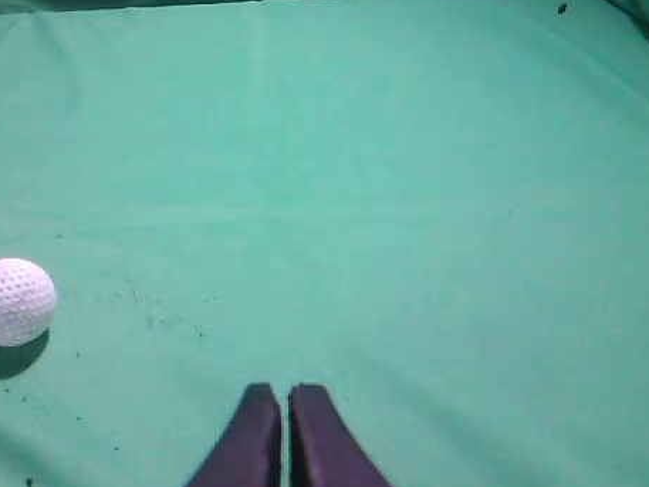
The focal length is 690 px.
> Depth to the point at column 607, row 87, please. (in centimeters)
about 49.9 centimeters
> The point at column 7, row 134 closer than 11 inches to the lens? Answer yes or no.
no
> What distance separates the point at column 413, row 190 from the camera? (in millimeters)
about 411 millimeters
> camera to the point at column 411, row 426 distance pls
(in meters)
about 0.284 meters
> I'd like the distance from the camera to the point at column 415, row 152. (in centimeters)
about 44.4 centimeters
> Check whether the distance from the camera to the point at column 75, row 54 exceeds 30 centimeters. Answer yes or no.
yes
